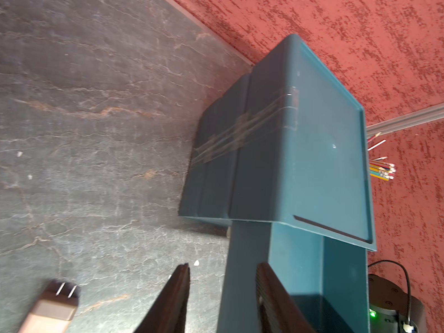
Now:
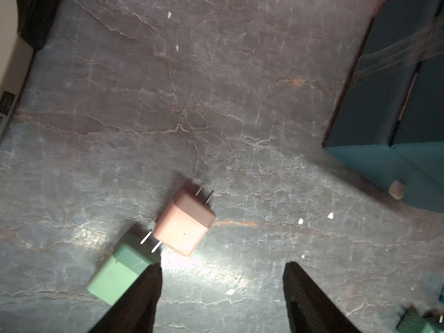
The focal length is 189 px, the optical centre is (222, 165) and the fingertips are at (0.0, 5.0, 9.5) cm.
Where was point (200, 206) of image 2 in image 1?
[58, 304]
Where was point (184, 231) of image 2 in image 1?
[43, 332]
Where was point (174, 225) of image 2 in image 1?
[31, 332]
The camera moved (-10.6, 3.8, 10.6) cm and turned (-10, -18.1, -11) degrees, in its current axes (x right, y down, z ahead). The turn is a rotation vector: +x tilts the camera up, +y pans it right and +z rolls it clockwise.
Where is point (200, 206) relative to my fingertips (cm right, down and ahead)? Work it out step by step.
In image 1: (58, 304)
Lens distortion: small
With the camera's turn undone = (58, 304) rotated by (10, 18.1, 11) degrees = (137, 220)
Shift in x = 137 - 200 = -63 px
Pixels from centre = 137 - 222 = -85 px
Depth = (focal length * move right - pixels from centre * move ahead) / shift = (189 * (-10.6) - (-85) * 10.6) / (-63) = (-2003.4 - (-901)) / (-63) = -1102.4 / (-63) = 17.5 cm
Right of the camera ~ -2.0 cm
Down from the camera ~ 3.6 cm
From the fingertips = (right, down, depth) - fingertips = (-2.0, 3.6, 17.5) - (0.0, 5.0, 9.5) = (-2.0, -1.4, 8.0) cm
Between the fingers? no
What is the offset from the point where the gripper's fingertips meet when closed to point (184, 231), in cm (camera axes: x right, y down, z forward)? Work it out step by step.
In image 1: (43, 332)
Lens distortion: small
With the camera's turn undone = (43, 332) rotated by (10, 18.1, 11) degrees = (127, 235)
Shift in x = 127 - 184 = -57 px
Pixels from centre = 127 - 222 = -95 px
Depth = (focal length * move right - pixels from centre * move ahead) / shift = (189 * (-10.6) - (-95) * 10.6) / (-57) = (-2003.4 - (-1007)) / (-57) = -996.4 / (-57) = 17.5 cm
Right of the camera ~ -3.5 cm
Down from the camera ~ 5.7 cm
From the fingertips = (right, down, depth) - fingertips = (-3.5, 5.7, 17.5) - (0.0, 5.0, 9.5) = (-3.5, 0.7, 8.0) cm
Between the fingers? no
